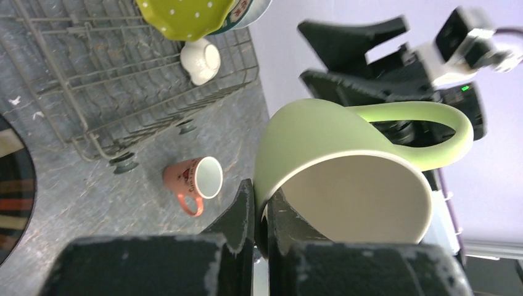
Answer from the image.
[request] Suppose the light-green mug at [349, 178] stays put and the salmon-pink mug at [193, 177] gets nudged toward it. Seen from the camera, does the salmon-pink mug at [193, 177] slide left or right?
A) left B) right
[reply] B
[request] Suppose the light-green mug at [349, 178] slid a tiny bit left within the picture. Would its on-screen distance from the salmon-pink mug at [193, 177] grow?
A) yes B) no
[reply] B
